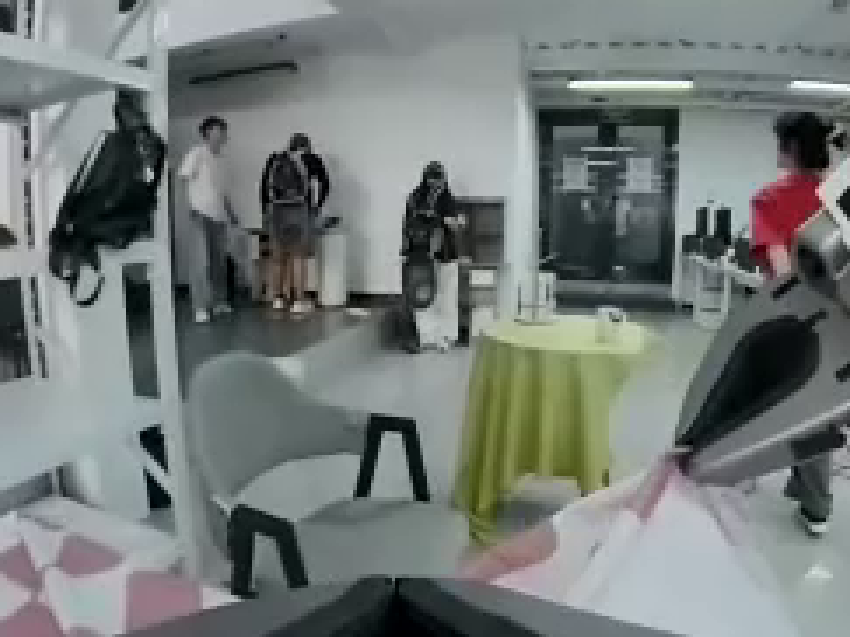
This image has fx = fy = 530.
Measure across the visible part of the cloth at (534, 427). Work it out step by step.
Real size ≈ 44.1 cm
Endpoints: (467, 415), (605, 441)
Size in the image = √((605 - 467)² + (441 - 415)²) = 140 px
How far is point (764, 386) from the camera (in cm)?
25.2
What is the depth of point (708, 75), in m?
4.564
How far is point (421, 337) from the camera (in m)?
4.586
